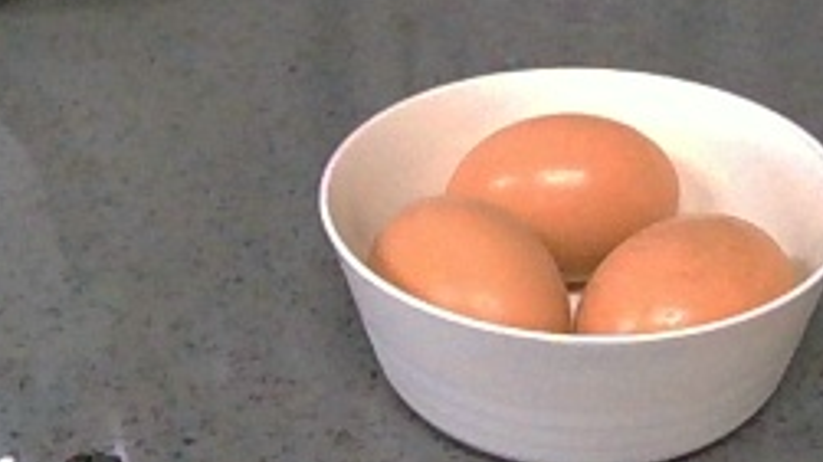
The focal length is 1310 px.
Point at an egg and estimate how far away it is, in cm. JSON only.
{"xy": [696, 270], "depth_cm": 26.5}
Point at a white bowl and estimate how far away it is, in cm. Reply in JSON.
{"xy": [585, 404], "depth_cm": 25.5}
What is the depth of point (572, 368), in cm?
24.7
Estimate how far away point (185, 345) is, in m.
0.316
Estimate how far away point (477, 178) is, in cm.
31.2
